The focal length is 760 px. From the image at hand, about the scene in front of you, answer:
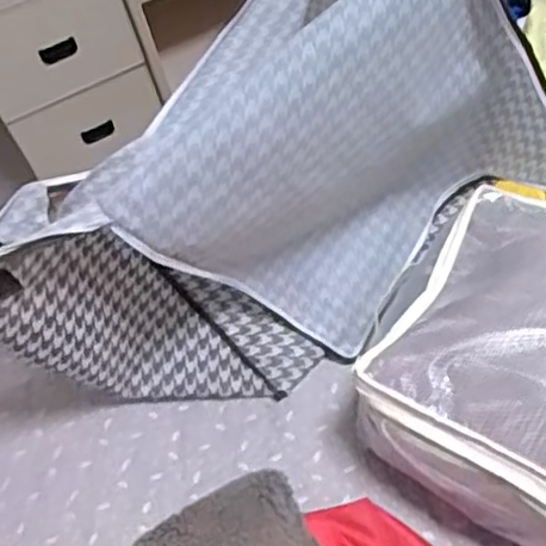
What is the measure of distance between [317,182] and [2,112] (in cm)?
107.0

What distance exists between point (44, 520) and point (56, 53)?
40.12 inches

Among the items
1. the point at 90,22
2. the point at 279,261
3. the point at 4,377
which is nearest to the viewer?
the point at 279,261

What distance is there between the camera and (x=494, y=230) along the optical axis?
0.831m

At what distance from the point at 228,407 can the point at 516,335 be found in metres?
0.379

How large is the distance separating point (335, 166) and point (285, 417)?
31.6 centimetres

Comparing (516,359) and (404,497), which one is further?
(404,497)

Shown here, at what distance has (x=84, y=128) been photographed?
1745 mm

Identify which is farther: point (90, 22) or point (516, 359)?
point (90, 22)

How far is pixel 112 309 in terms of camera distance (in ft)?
2.904

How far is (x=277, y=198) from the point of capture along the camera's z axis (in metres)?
0.787

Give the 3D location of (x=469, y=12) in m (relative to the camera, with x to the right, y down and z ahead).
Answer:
(0.201, -0.268, 0.752)

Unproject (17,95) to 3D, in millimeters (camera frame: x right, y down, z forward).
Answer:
(-529, -371, 1628)

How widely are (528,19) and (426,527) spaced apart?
709 mm

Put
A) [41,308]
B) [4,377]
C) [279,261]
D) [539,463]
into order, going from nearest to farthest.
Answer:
[539,463] < [41,308] < [279,261] < [4,377]

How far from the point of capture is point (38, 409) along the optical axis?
1.016m

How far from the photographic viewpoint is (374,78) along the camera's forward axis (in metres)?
0.723

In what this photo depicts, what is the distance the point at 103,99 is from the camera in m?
1.712

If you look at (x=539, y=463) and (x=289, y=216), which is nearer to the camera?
(x=539, y=463)

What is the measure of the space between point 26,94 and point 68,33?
0.550 feet

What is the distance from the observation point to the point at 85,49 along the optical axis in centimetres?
160.2

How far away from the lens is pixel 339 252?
3.147 ft

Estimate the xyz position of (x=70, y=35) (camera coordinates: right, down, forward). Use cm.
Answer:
(-40.8, -48.5, 156.5)
